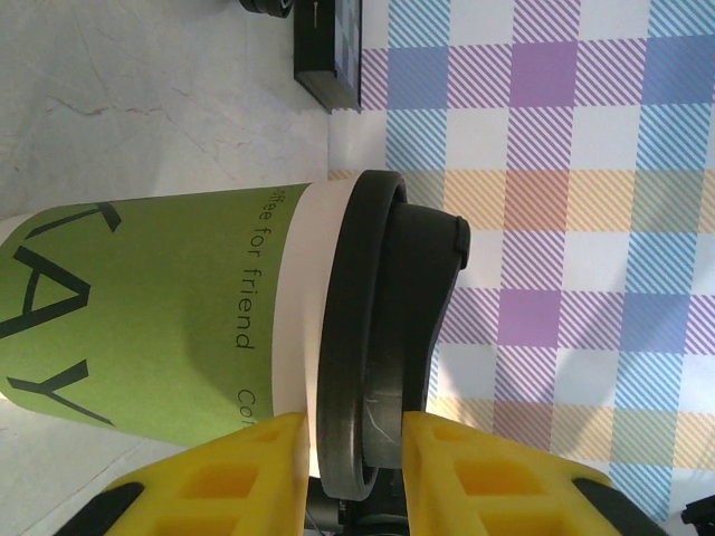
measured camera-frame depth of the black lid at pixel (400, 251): 9.8 centimeters
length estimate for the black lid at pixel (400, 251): 7.0 centimeters
